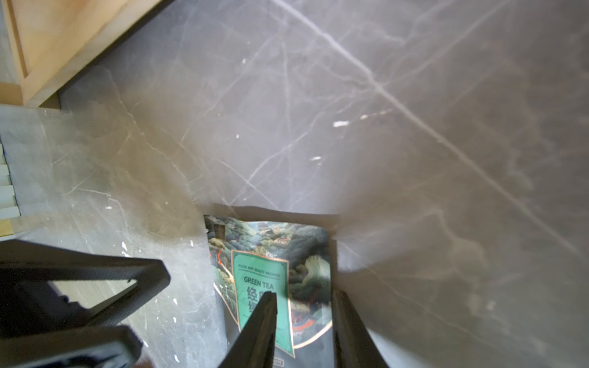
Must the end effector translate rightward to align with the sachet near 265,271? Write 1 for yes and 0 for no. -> 0
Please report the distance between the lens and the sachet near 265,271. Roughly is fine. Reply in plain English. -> The image puts the sachet near 265,271 at a depth of 118 millimeters.
